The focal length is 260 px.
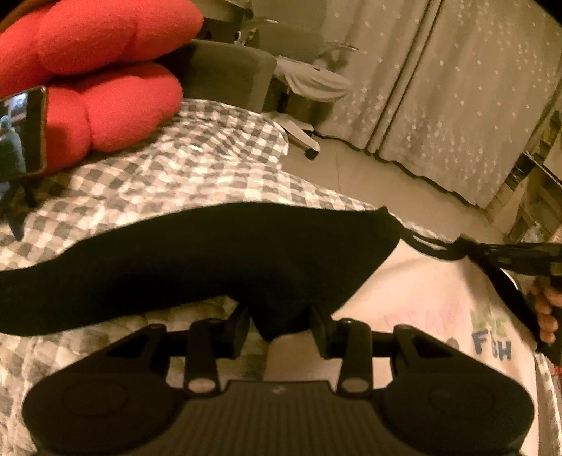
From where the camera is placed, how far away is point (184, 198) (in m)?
0.22

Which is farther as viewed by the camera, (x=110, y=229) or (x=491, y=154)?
(x=491, y=154)

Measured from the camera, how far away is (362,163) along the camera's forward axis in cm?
151.2

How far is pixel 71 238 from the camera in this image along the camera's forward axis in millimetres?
169

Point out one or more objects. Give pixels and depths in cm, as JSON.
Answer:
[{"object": "white shirt", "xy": [415, 298], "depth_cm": 21.4}, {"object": "sleeve", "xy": [197, 260], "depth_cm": 16.4}]

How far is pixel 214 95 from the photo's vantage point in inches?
16.56

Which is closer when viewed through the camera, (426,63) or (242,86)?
(242,86)

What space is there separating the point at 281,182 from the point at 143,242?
0.18 meters

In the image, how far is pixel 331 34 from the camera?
1173mm

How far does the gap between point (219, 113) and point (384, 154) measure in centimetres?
146.5

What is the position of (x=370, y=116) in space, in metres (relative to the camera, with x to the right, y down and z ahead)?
(0.593, -0.839, 1.467)

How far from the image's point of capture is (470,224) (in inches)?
58.26

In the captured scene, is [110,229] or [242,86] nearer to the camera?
[110,229]

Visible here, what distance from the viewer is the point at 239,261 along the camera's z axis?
172 millimetres

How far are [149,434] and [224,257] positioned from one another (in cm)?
13.5

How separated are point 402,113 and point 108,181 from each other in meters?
1.69

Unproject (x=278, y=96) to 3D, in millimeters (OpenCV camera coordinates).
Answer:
(0, -832, 1281)

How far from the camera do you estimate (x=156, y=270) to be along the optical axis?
152 millimetres
